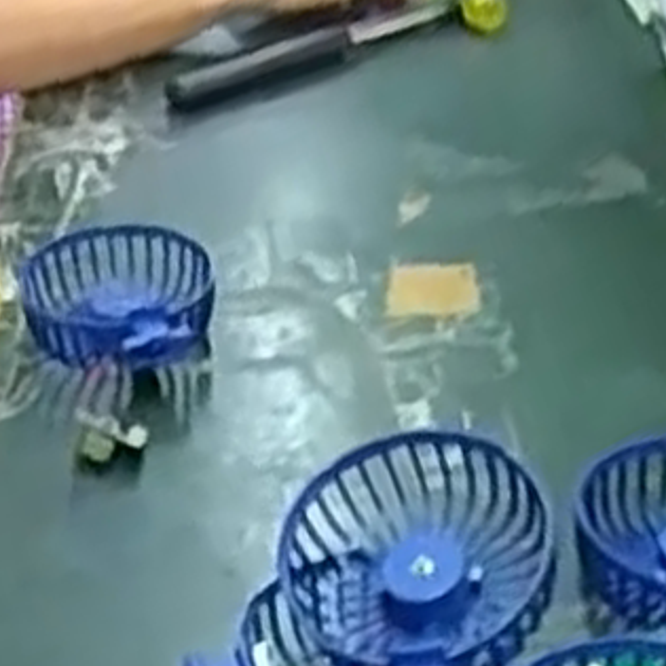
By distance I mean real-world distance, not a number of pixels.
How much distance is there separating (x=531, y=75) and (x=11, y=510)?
482 mm

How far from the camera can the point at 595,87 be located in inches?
36.59

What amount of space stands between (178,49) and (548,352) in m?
0.368

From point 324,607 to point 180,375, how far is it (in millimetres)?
184

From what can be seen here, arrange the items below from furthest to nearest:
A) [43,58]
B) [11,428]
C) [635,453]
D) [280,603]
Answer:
[43,58] → [11,428] → [635,453] → [280,603]

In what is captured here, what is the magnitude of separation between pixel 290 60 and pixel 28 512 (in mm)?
406

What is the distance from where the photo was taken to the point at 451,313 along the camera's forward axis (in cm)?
71.8

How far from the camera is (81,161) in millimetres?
846

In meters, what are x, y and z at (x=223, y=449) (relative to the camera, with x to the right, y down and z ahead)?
(-0.045, 0.048, 0.644)

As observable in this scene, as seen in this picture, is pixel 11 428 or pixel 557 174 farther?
pixel 557 174

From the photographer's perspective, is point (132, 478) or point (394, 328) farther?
point (394, 328)

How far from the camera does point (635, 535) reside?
580 mm

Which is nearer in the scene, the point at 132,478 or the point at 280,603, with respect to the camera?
the point at 280,603

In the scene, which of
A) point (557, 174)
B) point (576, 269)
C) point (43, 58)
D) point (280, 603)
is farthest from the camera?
point (43, 58)

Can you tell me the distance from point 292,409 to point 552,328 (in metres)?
0.129

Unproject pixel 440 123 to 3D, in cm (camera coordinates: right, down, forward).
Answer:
(6.3, -12.2, 92.1)

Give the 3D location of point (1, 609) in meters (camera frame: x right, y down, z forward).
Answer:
(-0.123, 0.102, 0.570)

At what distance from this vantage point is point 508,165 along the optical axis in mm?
823

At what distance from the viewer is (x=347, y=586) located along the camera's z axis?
1.733 ft

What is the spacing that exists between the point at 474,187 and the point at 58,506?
308mm

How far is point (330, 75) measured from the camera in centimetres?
93.0

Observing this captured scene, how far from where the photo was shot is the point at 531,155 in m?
0.837

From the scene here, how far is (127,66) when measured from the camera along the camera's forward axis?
95.6 cm
